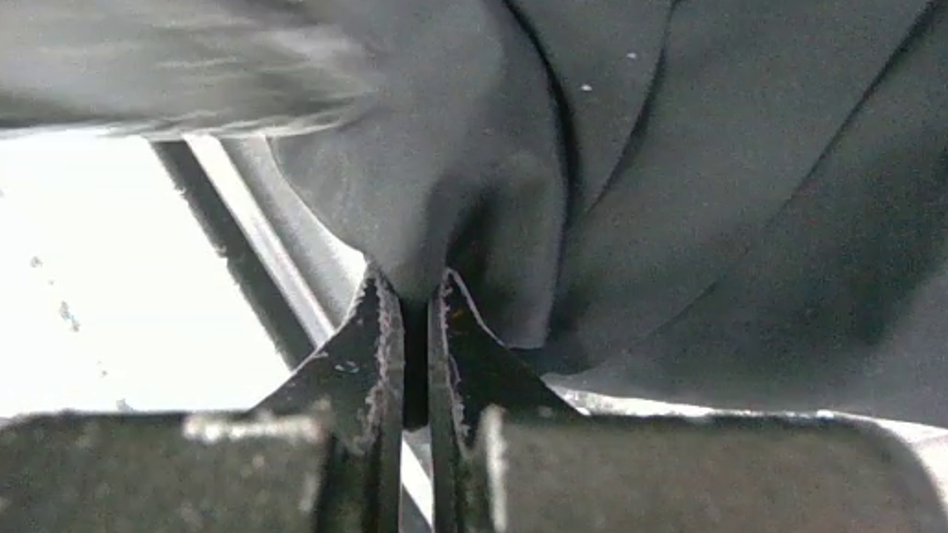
[request] Does the ray from the fingers go within 0.03 meters of the black underwear at [716, 106]? Format: JSON
[reply] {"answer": false}
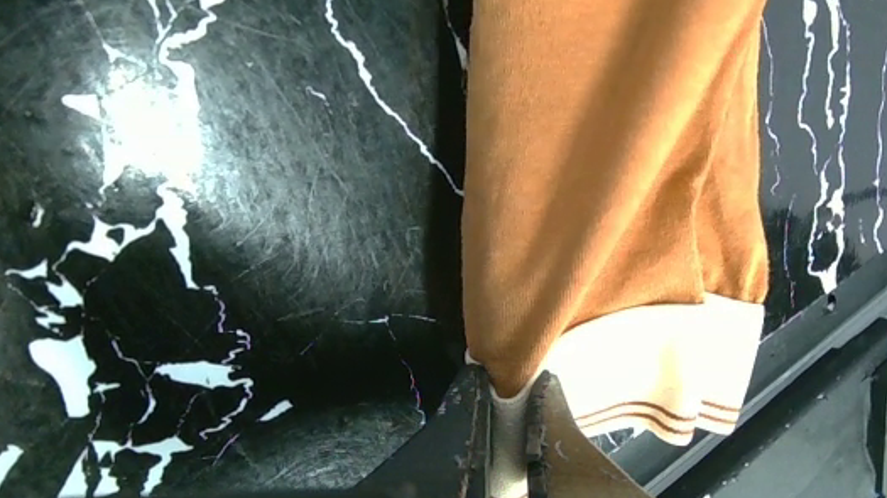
[request] Does the ray from the fingers go within 0.022 meters of the underwear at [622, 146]? Format: JSON
[reply] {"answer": false}
